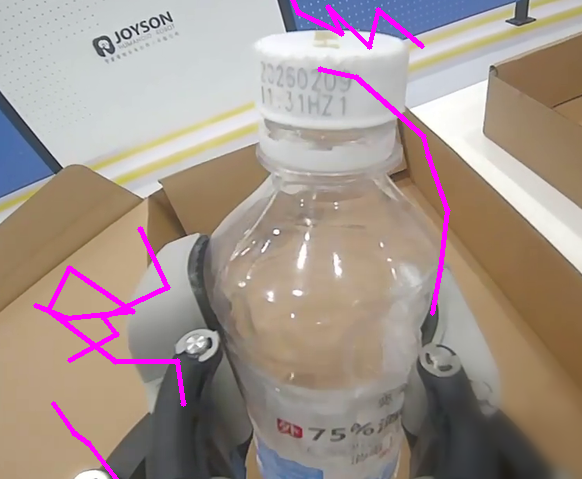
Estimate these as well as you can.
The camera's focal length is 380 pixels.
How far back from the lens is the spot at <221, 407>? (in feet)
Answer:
It's roughly 0.3 feet from the lens.
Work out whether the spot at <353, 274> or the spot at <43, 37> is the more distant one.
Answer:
The spot at <43, 37> is the more distant one.
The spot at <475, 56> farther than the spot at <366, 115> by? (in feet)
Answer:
Around 6.6 feet deeper.
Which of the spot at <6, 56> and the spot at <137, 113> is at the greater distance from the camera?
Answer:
The spot at <137, 113>, I'd say.
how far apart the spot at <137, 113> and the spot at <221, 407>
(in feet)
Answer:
Approximately 7.8 feet.
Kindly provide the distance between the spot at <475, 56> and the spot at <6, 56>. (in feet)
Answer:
The distance is about 7.9 feet.
